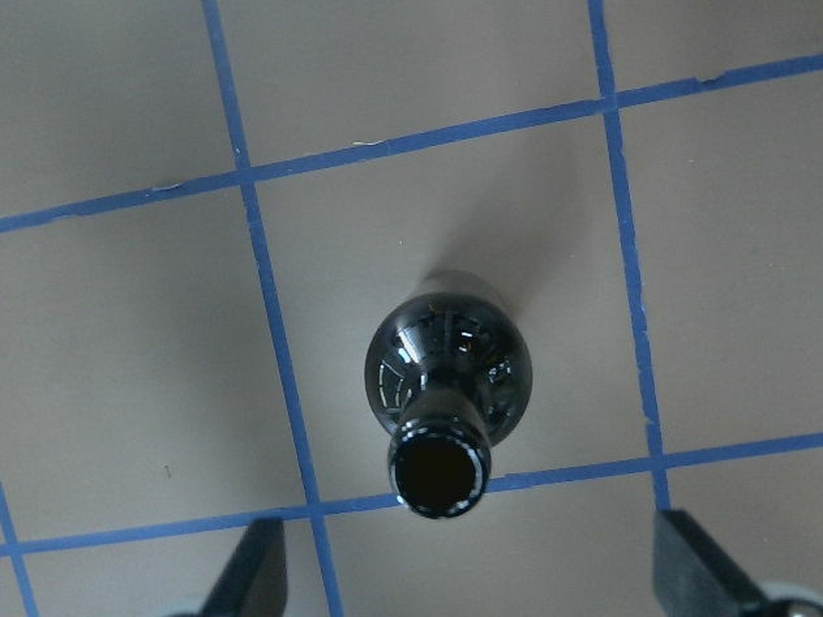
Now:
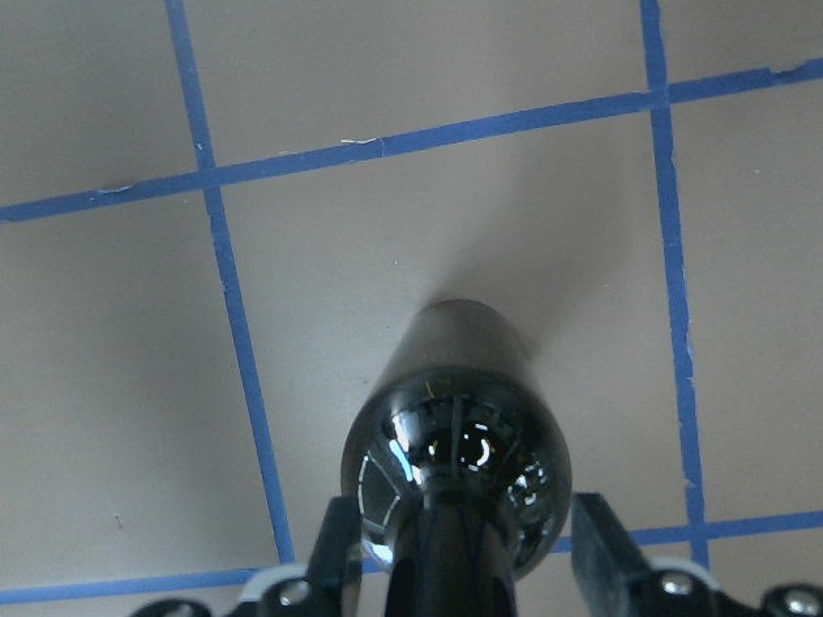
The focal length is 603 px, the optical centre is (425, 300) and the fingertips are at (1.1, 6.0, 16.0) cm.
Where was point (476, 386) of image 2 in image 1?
[464, 306]
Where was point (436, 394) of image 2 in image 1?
[431, 311]
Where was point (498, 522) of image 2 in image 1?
[476, 397]
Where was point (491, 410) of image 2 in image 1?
[474, 323]
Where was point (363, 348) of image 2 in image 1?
[374, 314]
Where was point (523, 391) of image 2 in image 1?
[500, 313]
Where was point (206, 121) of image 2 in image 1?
[243, 129]
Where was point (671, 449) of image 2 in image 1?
[631, 392]
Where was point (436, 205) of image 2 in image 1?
[432, 194]
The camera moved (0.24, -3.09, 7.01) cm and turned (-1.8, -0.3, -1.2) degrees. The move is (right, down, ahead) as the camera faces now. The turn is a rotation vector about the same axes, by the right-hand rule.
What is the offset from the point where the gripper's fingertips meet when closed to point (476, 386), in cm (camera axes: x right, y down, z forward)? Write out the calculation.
Match in image 1: (464, 306)
Lens distortion: small
Corrected for the turn = (464, 306) rotated by (1.8, 0.3, 1.2) degrees = (467, 288)
Disparity in y = 288 - 386 = -98 px
Pixels from centre = 288 - 300 = -12 px
Depth = (focal length × move down - pixels from centre × move ahead) / disparity = (603 × (-3.09) - (-12) × 7.01) / (-98) = (-1863.27 - (-84.12)) / (-98) = -1779.15 / (-98) = 18.2 cm
Right of the camera = (x - centre x) × depth / focal length = (476 - 425) × 18.2 / 603 = 1.5 cm
Down from the camera = (y - centre y) × depth / focal length = (386 - 300) × 18.2 / 603 = 2.6 cm
Offset = (right, down, depth) - fingertips = (1.5, 2.6, 18.2) - (1.1, 6.0, 16.0) = (0.4, -3.4, 2.2) cm
Between the fingers? no
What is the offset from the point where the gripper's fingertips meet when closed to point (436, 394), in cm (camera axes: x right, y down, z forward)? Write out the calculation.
Match in image 1: (431, 311)
Lens distortion: small
Corrected for the turn = (431, 311) rotated by (1.8, 0.3, 1.2) degrees = (434, 292)
Disparity in y = 292 - 394 = -102 px
Pixels from centre = 292 - 300 = -8 px
Depth = (focal length × move down - pixels from centre × move ahead) / disparity = (603 × (-3.09) - (-8) × 7.01) / (-102) = (-1863.27 - (-56.08)) / (-102) = -1807.19 / (-102) = 17.7 cm
Right of the camera = (x - centre x) × depth / focal length = (436 - 425) × 17.7 / 603 = 0.3 cm
Down from the camera = (y - centre y) × depth / focal length = (394 - 300) × 17.7 / 603 = 2.8 cm
Offset = (right, down, depth) - fingertips = (0.3, 2.8, 17.7) - (1.1, 6.0, 16.0) = (-0.8, -3.2, 1.7) cm
Between the fingers? no
